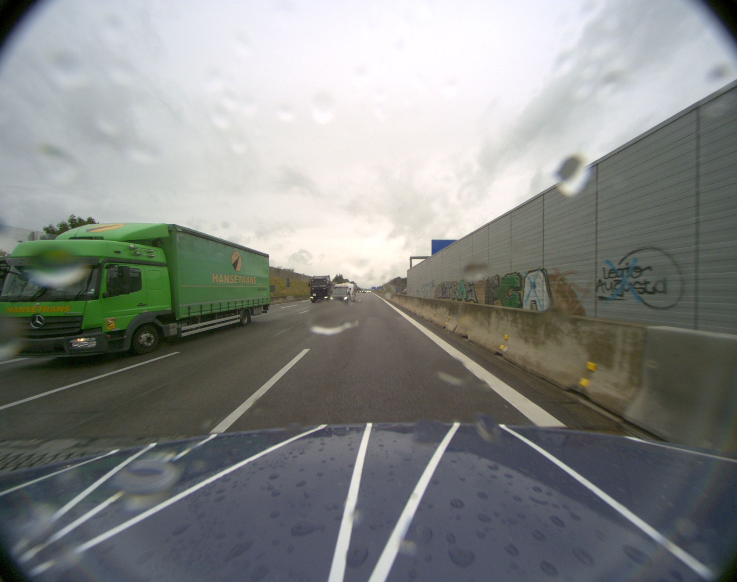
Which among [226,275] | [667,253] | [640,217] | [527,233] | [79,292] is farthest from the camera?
[226,275]

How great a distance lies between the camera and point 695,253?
454cm

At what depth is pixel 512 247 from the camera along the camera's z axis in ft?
34.2

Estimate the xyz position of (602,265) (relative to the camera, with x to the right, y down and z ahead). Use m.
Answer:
(5.72, -0.69, 6.36)

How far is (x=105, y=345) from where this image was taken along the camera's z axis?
5855 millimetres

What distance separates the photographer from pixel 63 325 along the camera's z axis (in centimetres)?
578

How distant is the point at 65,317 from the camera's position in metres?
5.63

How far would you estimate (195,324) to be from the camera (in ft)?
31.4

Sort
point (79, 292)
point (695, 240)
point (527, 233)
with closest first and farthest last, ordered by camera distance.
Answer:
point (695, 240) < point (79, 292) < point (527, 233)

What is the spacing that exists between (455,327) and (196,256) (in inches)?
354

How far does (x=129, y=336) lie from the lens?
650 centimetres

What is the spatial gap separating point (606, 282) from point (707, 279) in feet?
6.19

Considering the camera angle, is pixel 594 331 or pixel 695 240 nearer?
pixel 695 240

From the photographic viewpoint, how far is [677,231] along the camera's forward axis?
4787mm

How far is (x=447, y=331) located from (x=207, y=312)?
8.56m

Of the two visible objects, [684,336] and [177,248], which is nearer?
[684,336]

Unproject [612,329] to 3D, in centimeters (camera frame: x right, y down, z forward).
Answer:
(576, 85, 615)

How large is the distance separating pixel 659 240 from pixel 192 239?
11.9 meters

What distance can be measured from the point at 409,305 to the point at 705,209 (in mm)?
15383

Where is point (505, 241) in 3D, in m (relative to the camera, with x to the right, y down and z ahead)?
(5.74, -2.22, 10.95)

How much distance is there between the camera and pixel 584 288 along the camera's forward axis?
6921 mm

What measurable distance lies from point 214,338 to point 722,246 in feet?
43.1

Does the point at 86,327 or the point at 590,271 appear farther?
the point at 590,271
